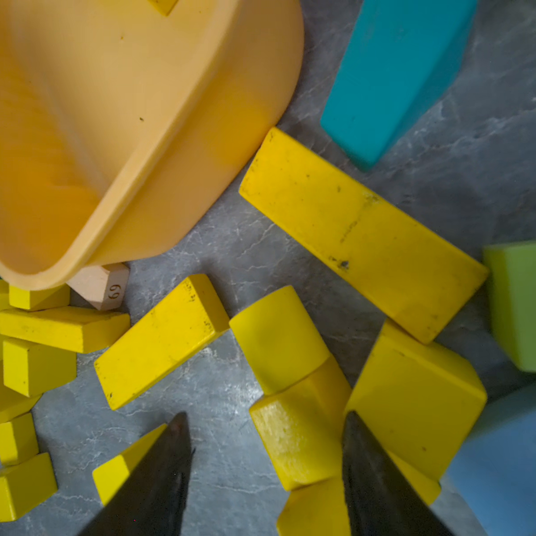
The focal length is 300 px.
Query: Let me know the depth of the yellow bar. Answer in a sentence.
Result: The camera is 10.5 cm from the yellow bar.
Query: For my lab report, what is the width of the yellow cylinder? Tell me briefly.
Result: Around 2.8 cm across.
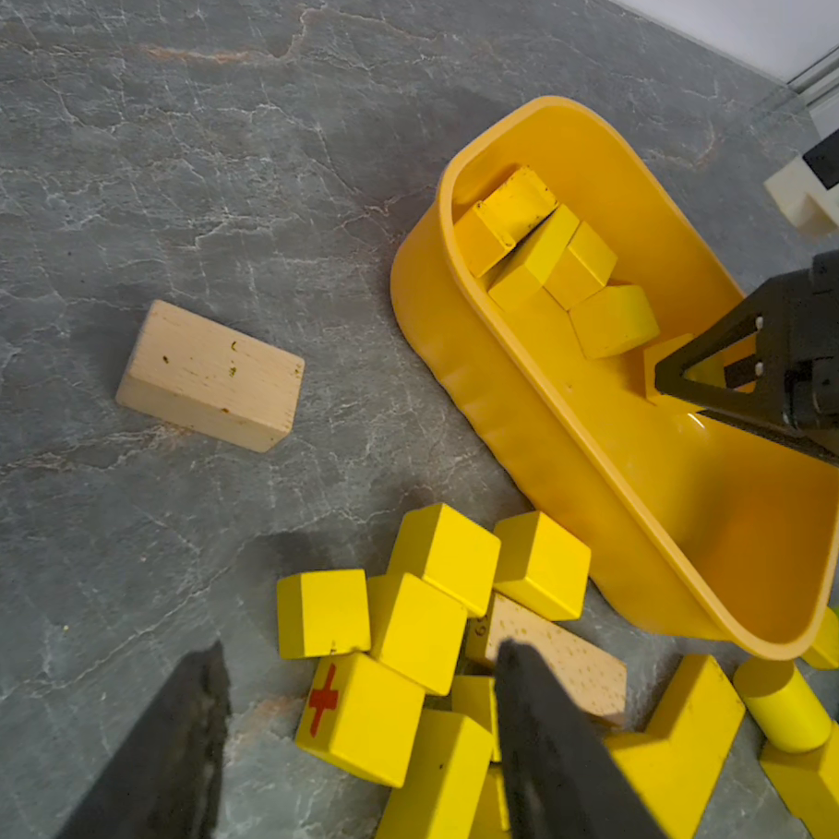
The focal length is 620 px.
Query: Let me know the depth of the yellow building block. Answer in a sentence.
Result: The camera is 20.0 cm from the yellow building block.
Query: For my lab report, what is the width of the yellow building block? Tell me briefly.
Result: Around 3.7 cm across.
